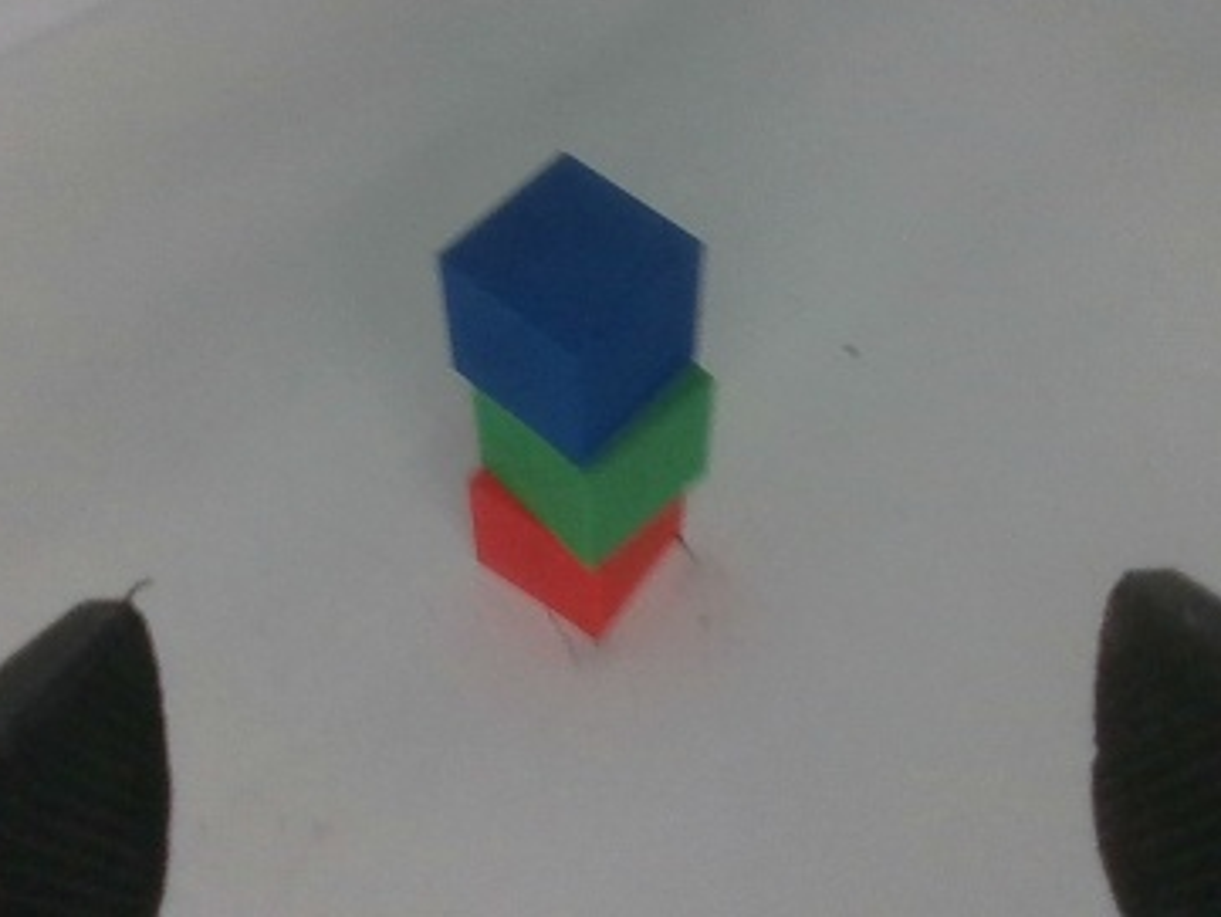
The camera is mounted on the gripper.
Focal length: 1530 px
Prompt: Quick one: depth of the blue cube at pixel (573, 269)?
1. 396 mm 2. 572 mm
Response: 1. 396 mm

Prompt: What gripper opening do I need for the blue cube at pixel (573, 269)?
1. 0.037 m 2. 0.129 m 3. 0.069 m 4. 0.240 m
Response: 3. 0.069 m

